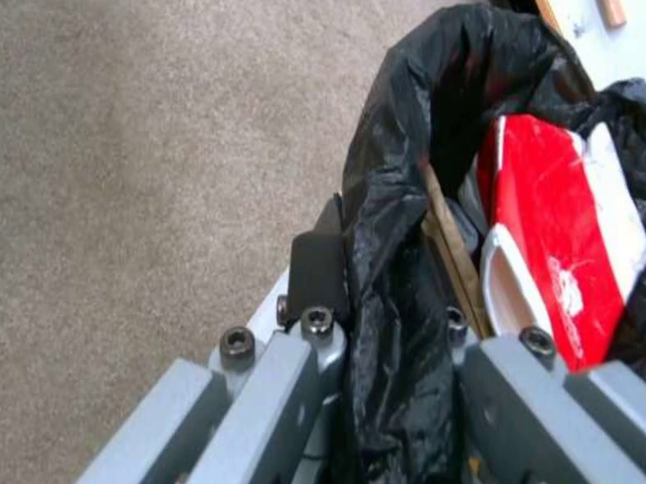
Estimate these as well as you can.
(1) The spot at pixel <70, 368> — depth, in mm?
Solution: 307 mm.
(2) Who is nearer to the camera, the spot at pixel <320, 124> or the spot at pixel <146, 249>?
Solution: The spot at pixel <146, 249>.
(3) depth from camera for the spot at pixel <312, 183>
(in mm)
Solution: 507 mm.
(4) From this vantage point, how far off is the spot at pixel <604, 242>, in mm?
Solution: 193 mm.
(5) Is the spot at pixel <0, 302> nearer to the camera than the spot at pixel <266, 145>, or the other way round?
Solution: The spot at pixel <0, 302>.
